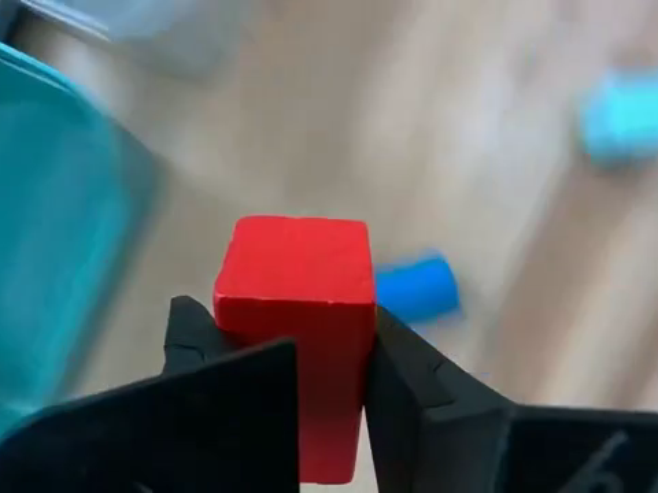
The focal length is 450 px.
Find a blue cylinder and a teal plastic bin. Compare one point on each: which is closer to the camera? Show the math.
Blue cylinder: at (417, 286), depth: about 21.3 cm
Teal plastic bin: at (8, 178), depth: about 26.7 cm
Depths: 21.3 < 26.7
Closer to the camera: blue cylinder
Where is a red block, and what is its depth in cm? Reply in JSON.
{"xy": [295, 289], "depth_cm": 8.0}
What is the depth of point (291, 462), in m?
0.066
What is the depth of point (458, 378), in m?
0.069
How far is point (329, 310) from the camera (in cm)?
7.8
